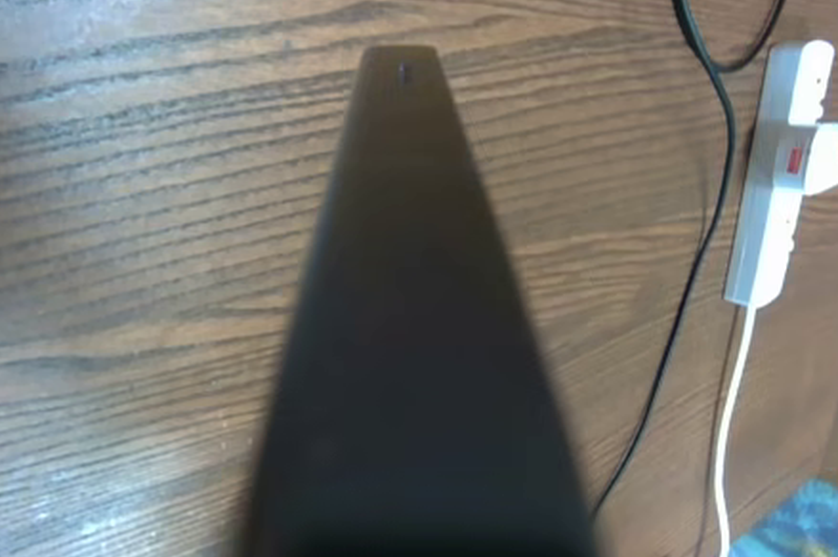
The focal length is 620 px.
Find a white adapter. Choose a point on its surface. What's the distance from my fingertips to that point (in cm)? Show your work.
Where the fingertips would meet: at (400, 543), depth ≈ 9.5 cm
White adapter: at (800, 147), depth ≈ 44.8 cm
Ahead = object depth - fingertip depth = 44.8 - 9.5 = 35.3 cm
Right of the fingertips ≈ 28.8 cm
Down from the fingertips ≈ -16.2 cm
Straight-line distance = √(ahead² + right² + down²) = √(35.3² + 28.8² + (-16.2)²) = 48.4 cm
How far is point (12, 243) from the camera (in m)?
0.206
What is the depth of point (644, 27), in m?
0.368
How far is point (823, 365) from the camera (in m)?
0.754
